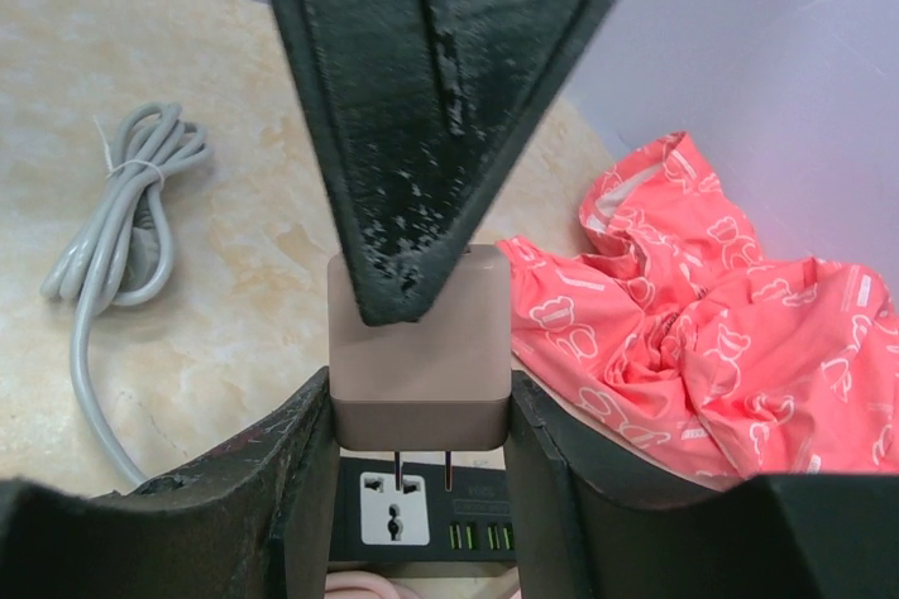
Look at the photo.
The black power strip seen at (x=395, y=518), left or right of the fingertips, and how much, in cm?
Left: 1.9 cm
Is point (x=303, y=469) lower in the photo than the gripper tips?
Yes
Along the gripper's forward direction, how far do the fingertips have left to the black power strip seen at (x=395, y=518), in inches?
0.4 in
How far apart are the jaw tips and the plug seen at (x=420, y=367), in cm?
2.9 cm
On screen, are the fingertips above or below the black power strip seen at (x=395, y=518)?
Above
